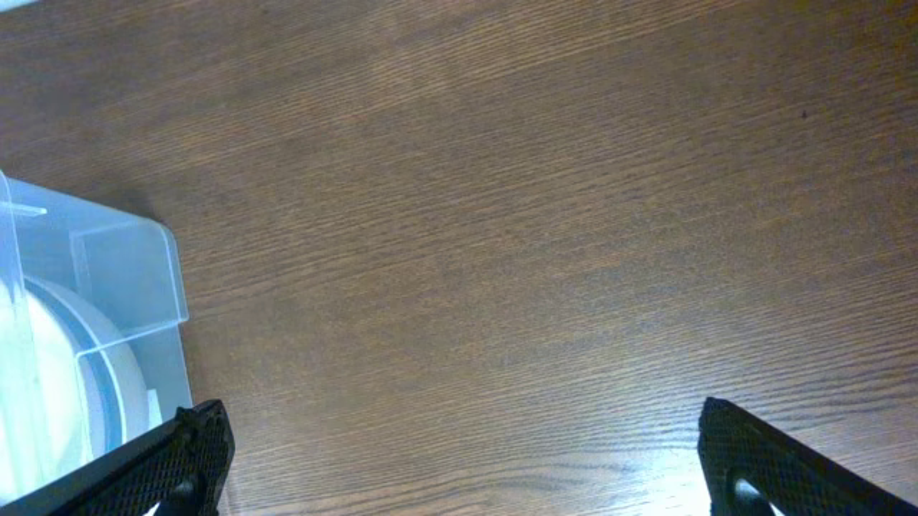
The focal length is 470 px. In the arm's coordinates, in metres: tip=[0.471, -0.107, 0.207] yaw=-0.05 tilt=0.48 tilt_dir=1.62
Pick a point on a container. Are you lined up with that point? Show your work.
Container: pixel (93, 308)
Where the gripper would land: (472, 325)
Offset right in the image ~ -0.242 m
Offset up in the image ~ 0.009 m
Image right, in the arm's axes = (cos(yaw), sin(yaw)) = (cos(-0.05), sin(-0.05)) = (0.999, -0.050)
Image up, in the arm's axes = (-sin(yaw), cos(yaw)) = (0.050, 0.999)
Move = offset right * image right + offset up * image up = -0.242 * (0.999, -0.050) + 0.009 * (0.050, 0.999) = (-0.241, 0.021) m
New position = tip + move = (0.471, -0.107) + (-0.241, 0.021) = (0.230, -0.086) m
Length of the move = sqrt((-0.241)**2 + 0.021**2) = 0.242 m
Lined up (within 0.02 m)? 0.242 >= 0.02, so no
